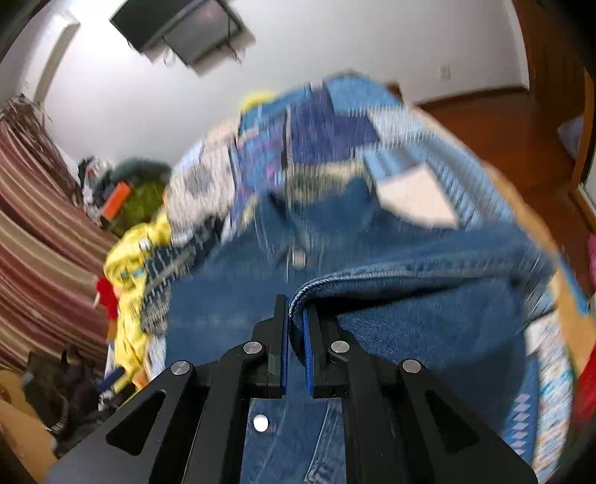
Which of the point at [270, 262] or the point at [155, 369] is the shorter distance from the camera?

the point at [270, 262]

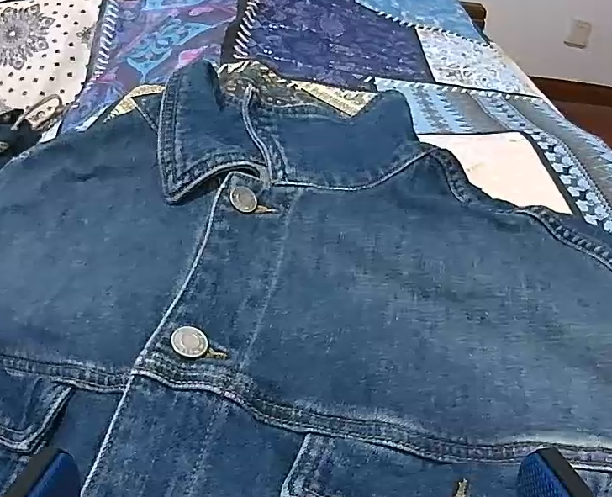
Which of the point at [553, 134] or the point at [202, 229] is the shorter distance from the camera?

the point at [202, 229]

